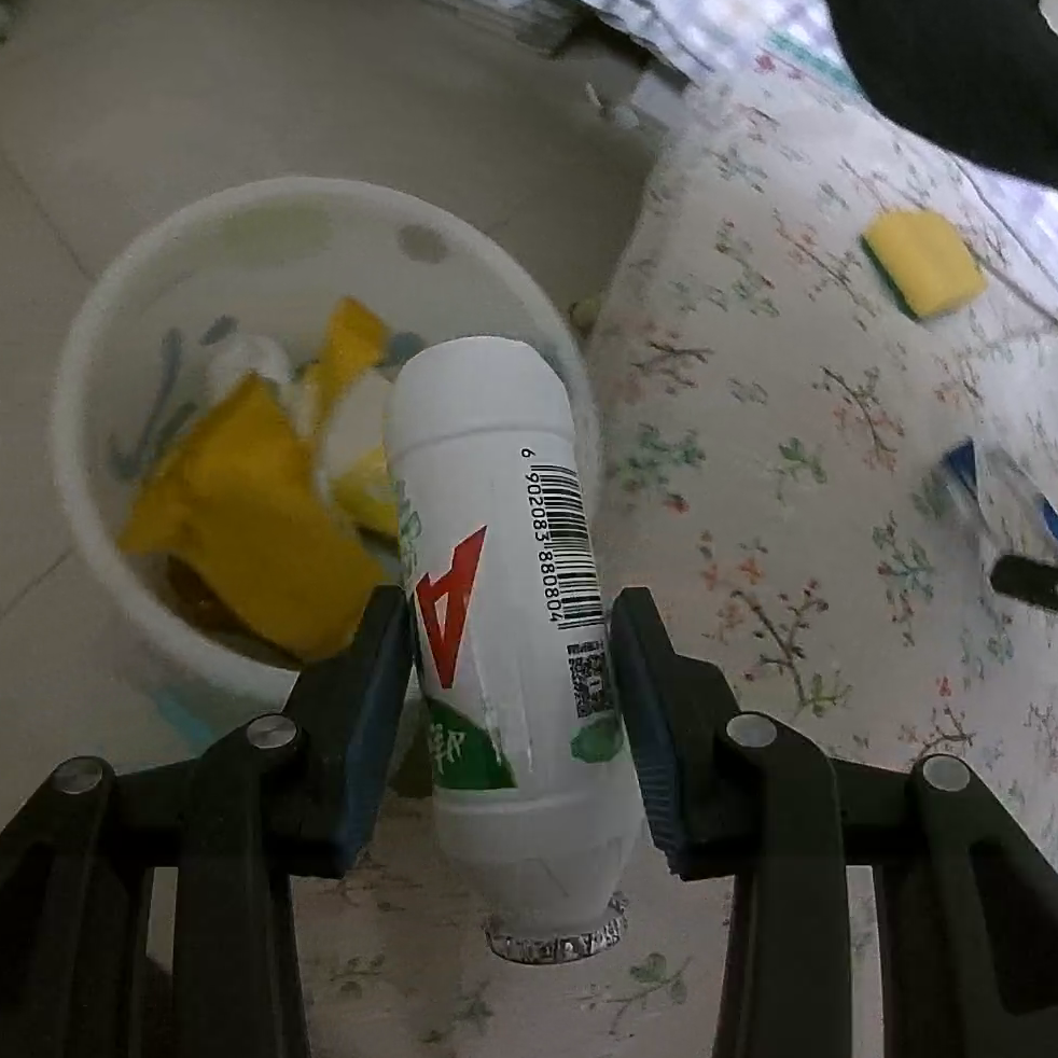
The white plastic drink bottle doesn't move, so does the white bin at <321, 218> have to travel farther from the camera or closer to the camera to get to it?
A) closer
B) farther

A) closer

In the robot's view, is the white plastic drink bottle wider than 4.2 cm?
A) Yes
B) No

B) No

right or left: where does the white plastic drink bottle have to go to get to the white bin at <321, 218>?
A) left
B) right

A) left

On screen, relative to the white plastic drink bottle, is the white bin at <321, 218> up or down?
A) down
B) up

B) up

